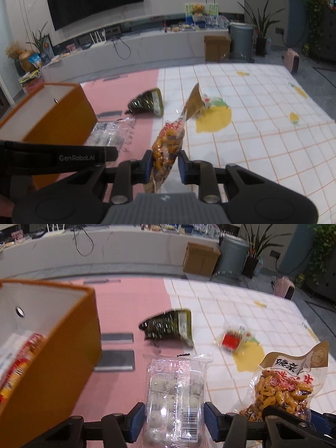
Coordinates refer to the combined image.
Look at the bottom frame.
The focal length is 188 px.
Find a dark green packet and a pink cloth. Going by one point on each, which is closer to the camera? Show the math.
Dark green packet: at (168, 326), depth ≈ 31.5 cm
Pink cloth: at (130, 302), depth ≈ 37.9 cm
Compare the depths: 31.5 < 37.9
Answer: dark green packet
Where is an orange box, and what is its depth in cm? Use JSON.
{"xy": [39, 355], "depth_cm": 12.7}
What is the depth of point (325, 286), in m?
1.88
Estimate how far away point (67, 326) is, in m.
0.16
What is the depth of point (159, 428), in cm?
14.2
